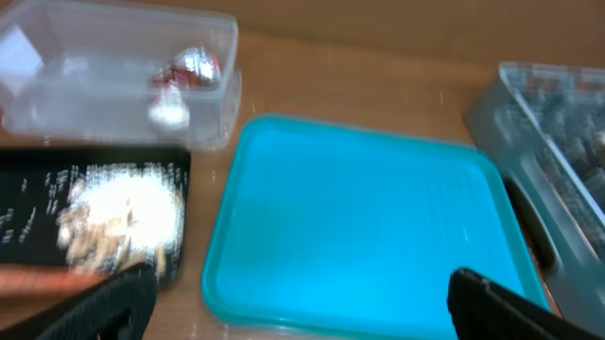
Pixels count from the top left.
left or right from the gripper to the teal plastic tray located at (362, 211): right
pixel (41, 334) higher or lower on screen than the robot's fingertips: lower
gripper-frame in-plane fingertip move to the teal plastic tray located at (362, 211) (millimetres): 82 right, then 165 down
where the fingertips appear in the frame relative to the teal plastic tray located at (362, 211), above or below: below
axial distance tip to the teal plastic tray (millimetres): 288
